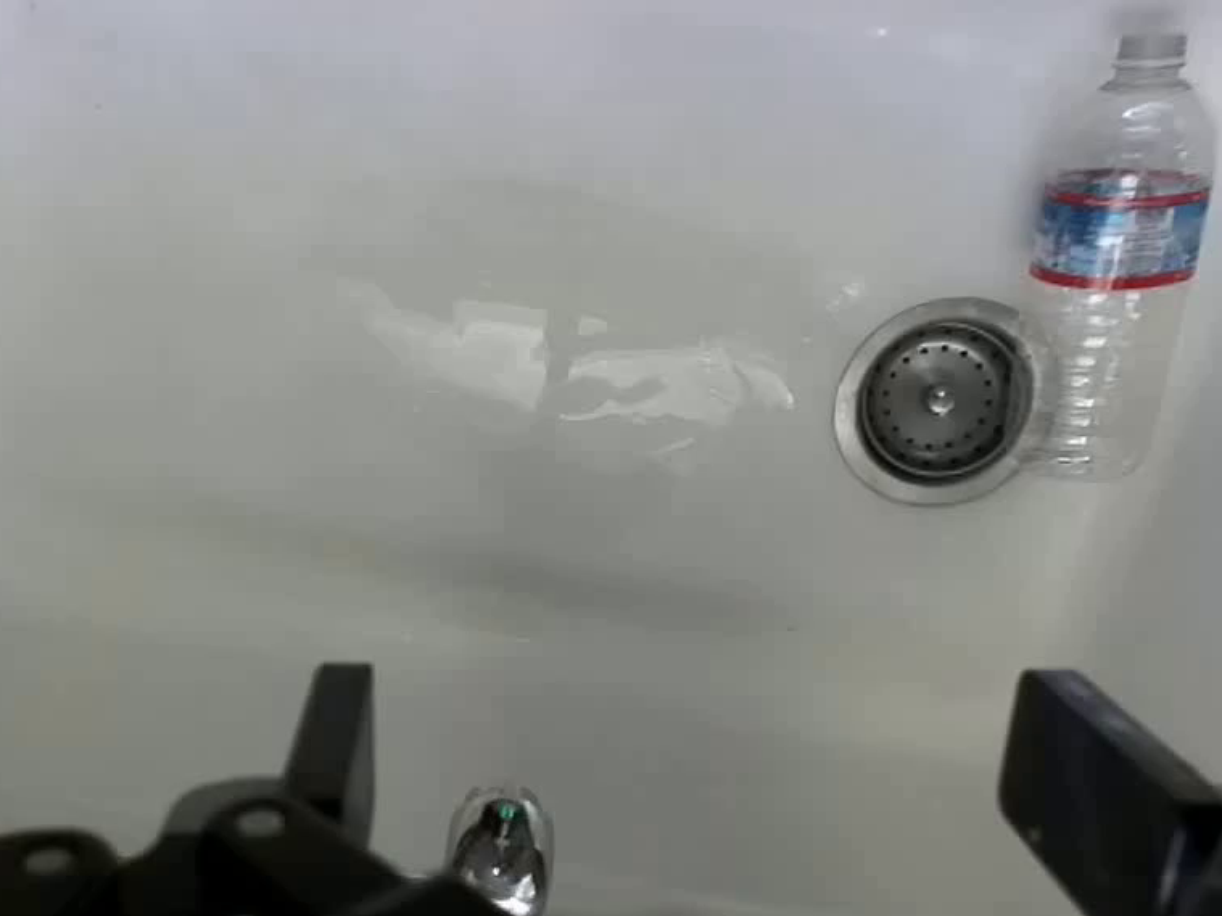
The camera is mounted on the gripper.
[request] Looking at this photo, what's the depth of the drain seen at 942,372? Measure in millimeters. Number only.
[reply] 607
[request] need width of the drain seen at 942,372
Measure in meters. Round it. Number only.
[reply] 0.10
